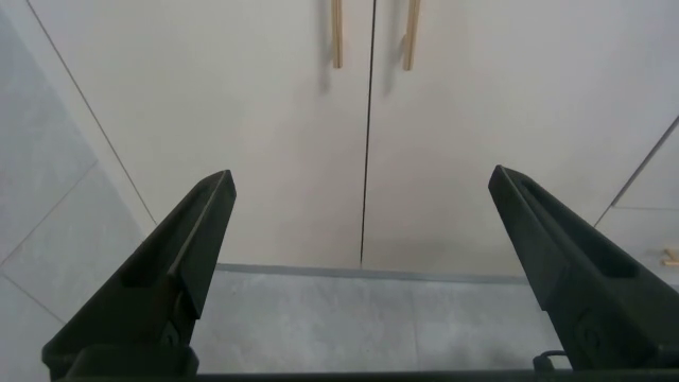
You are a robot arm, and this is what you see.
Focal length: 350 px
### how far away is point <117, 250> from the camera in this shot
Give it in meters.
It's about 0.588 m away.

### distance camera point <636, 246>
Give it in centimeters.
Close to 63.6 cm.

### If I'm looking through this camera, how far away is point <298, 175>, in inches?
It's about 21.5 in away.

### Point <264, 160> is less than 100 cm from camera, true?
yes

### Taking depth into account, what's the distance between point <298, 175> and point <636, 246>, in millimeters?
~638 mm

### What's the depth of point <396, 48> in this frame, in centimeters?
40.4 cm or so.

